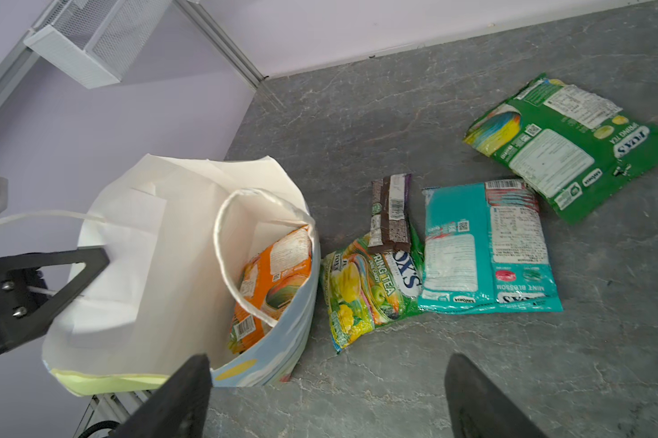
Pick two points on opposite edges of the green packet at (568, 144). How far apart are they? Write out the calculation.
True size: about 12.5 cm
Edges: (534, 188), (605, 99)
Apparent size = sqrt((605 - 534)^2 + (188 - 99)^2) = 114 px
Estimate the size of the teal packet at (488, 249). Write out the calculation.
True size: about 13.8 cm
Edges: (486, 182), (490, 312)
Apparent size = sqrt((490 - 486)^2 + (312 - 182)^2) = 130 px
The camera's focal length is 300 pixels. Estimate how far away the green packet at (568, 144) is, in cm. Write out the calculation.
Distance from the camera = focal length * true size / apparent size = 300 * 12.5 / 114 = 32.9 cm
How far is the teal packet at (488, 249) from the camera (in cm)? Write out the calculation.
Distance from the camera = focal length * true size / apparent size = 300 * 13.8 / 130 = 31.8 cm
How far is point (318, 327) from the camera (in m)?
0.43
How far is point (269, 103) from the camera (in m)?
0.76
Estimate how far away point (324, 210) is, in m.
0.52
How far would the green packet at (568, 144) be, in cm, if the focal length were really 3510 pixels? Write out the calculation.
Distance from the camera = focal length * true size / apparent size = 3510 * 12.5 / 114 = 384.9 cm
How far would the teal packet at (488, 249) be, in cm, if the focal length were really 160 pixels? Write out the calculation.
Distance from the camera = focal length * true size / apparent size = 160 * 13.8 / 130 = 17.0 cm
